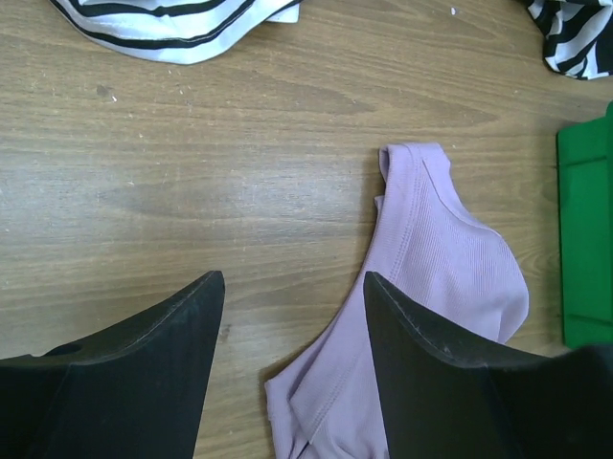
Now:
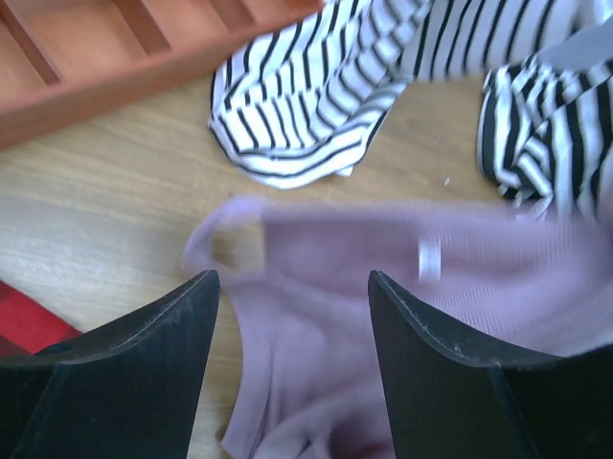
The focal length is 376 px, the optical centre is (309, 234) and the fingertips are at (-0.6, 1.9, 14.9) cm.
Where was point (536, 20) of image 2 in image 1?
out of view
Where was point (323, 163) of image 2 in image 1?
[245, 8]
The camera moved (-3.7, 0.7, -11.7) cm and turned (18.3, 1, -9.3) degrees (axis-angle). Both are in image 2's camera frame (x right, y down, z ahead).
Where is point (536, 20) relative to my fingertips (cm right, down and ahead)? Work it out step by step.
Match in image 1: out of view, so can't triangulate
Estimated depth ≈ 22.8 cm
Right of the camera ≈ 14.0 cm
Down from the camera ≈ -13.2 cm
Offset = (right, down, depth) − fingertips = (14.0, -13.2, 22.8) − (-0.6, 1.9, 14.9) = (14.6, -15.1, 7.9) cm
Between the fingers? no
